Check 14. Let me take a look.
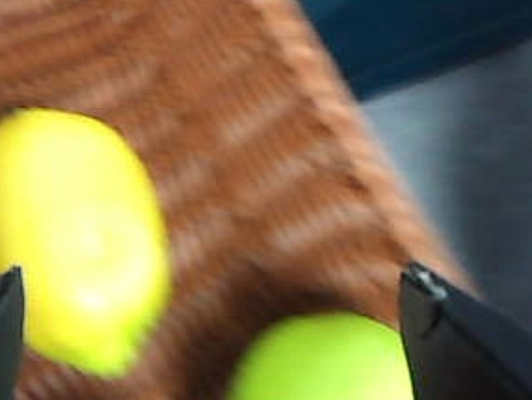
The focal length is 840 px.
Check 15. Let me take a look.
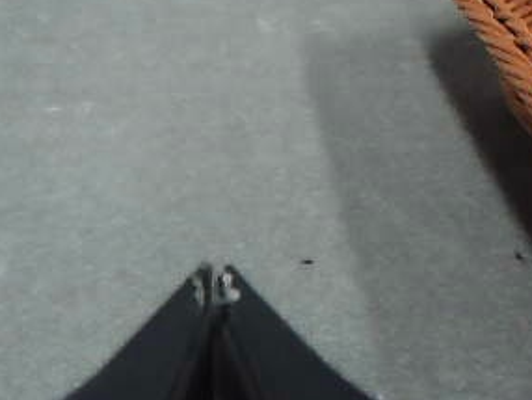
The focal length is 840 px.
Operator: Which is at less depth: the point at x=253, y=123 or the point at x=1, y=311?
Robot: point at x=1, y=311
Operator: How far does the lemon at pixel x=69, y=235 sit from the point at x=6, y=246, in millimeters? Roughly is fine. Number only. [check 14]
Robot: 19
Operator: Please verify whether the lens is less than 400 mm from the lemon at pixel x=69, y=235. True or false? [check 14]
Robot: true
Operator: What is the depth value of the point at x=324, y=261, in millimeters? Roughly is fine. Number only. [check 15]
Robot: 310
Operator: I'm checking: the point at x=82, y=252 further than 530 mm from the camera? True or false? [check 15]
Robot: false
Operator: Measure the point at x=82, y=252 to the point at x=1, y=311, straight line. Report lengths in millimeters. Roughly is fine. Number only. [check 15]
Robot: 38
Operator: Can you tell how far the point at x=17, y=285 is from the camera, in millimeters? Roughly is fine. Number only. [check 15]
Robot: 309
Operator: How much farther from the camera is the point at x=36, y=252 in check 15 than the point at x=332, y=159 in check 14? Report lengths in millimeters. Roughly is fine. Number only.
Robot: 43
